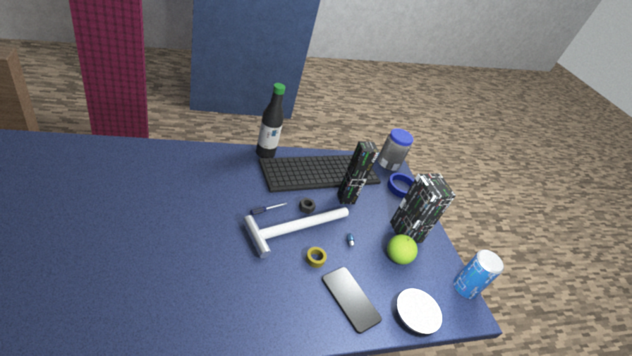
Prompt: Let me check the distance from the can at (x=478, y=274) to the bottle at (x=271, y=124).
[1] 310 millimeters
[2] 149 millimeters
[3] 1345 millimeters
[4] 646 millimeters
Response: [4]

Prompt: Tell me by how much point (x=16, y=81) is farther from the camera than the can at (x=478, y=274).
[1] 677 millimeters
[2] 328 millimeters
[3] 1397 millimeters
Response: [1]

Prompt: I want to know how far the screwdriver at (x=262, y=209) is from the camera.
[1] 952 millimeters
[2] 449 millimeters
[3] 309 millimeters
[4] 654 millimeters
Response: [1]

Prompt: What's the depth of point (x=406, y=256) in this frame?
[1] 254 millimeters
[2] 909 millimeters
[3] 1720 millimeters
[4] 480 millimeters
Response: [2]

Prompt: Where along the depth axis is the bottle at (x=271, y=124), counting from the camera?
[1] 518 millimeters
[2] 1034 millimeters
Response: [2]

